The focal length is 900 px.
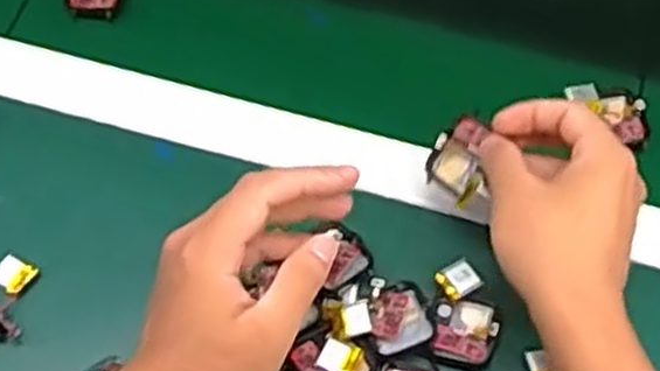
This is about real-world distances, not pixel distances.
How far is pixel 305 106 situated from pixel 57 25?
0.568ft

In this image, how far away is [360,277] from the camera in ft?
1.637

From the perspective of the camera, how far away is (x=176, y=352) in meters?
0.401

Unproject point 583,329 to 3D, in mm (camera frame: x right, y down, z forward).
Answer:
(116, 66, 406)

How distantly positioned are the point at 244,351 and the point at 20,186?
0.671 feet

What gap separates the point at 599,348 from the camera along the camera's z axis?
0.400m

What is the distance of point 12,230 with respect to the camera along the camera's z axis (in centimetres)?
52.0

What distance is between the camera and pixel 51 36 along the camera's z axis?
1.966ft

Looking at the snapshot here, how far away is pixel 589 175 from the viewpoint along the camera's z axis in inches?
17.37

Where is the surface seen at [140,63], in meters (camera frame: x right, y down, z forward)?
(-0.126, -0.080, 0.611)

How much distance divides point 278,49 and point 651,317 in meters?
0.298

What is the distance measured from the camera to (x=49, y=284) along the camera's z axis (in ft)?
1.703

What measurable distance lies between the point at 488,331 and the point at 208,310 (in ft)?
0.559

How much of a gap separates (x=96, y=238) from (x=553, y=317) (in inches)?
10.85

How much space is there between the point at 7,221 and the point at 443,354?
0.856 feet

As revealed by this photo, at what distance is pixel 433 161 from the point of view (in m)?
0.514

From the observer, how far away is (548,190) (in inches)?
17.45

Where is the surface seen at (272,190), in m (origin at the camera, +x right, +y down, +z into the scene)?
(-0.025, 0.003, 0.403)
